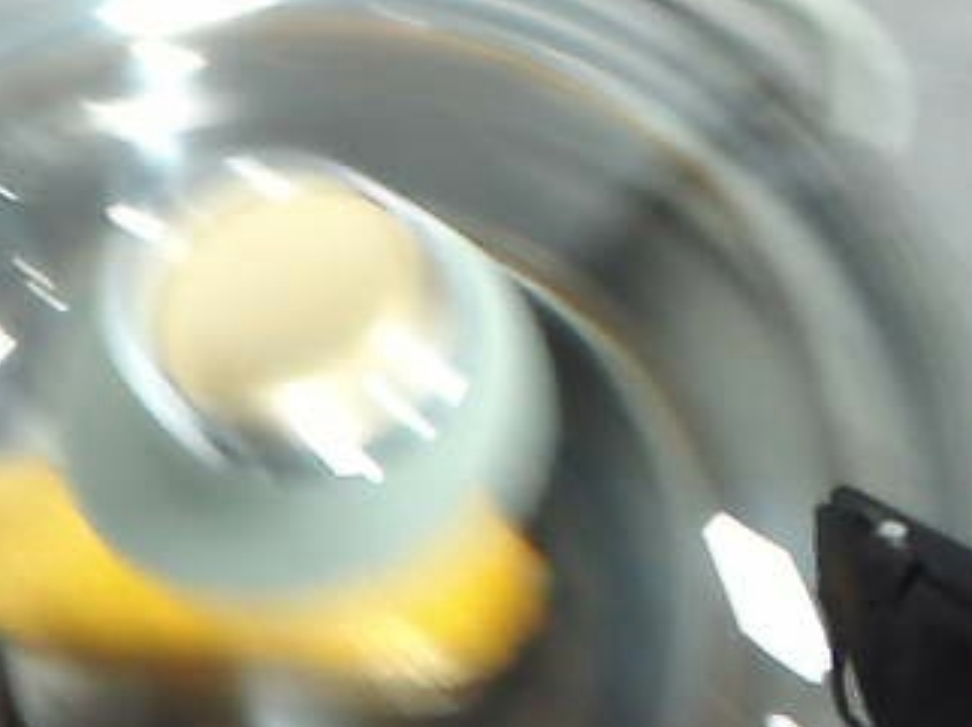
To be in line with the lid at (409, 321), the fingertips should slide 0.6 centimeters to the right.
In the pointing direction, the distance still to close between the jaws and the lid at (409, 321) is 5.4 centimeters.
